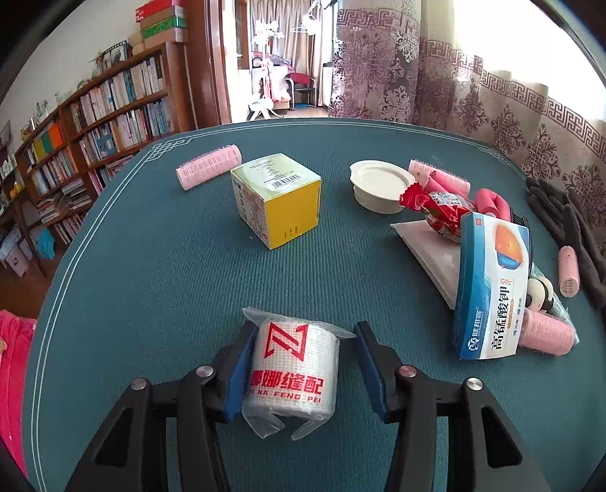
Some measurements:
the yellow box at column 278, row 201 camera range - 13.7 centimeters
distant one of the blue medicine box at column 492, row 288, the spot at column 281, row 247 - the spot at column 281, row 247
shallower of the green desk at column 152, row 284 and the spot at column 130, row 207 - the green desk at column 152, row 284
